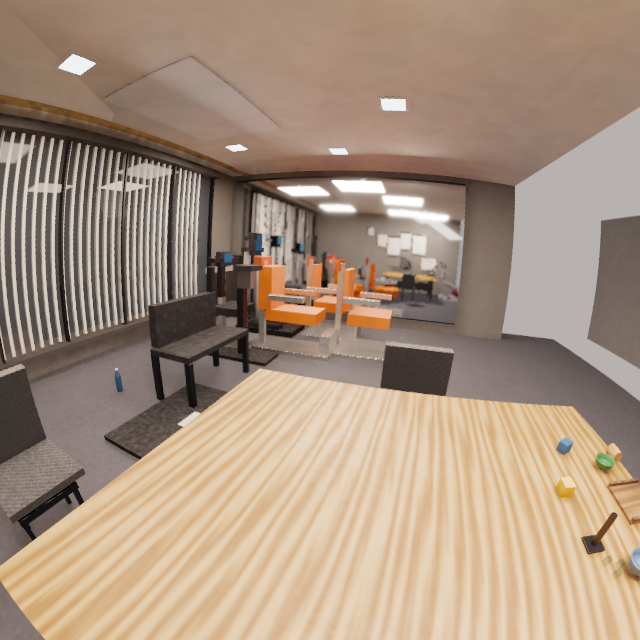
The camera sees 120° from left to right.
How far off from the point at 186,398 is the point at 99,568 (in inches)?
96.03

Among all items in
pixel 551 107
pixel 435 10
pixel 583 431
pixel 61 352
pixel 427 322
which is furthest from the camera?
pixel 427 322

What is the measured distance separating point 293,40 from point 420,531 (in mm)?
2960

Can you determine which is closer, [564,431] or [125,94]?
[564,431]

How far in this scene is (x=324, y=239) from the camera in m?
6.084

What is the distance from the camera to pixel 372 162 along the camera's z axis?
16.540 ft

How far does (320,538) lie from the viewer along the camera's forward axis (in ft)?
2.124

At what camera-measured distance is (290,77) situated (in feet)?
7.403

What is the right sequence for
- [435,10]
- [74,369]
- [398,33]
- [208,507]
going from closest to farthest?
[208,507], [435,10], [398,33], [74,369]

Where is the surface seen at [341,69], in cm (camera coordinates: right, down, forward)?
(19.3, -224.9, 208.5)

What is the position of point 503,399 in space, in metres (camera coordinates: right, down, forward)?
(2.137, 0.926, 3.023)

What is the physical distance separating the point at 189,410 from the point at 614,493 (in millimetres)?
2958

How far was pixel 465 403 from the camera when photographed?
1401mm

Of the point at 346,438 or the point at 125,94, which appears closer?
the point at 346,438

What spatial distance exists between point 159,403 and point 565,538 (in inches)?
119.39

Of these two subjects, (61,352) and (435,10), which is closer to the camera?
(435,10)

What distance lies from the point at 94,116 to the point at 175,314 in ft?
9.131

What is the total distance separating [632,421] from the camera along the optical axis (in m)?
2.123

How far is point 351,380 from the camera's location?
138.97 inches

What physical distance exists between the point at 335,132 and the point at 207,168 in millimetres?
3142

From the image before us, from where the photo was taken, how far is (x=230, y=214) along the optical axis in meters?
6.638

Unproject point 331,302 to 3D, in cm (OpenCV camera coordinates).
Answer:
(19.1, -29.1, 505.6)

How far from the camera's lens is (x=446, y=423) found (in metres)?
1.222
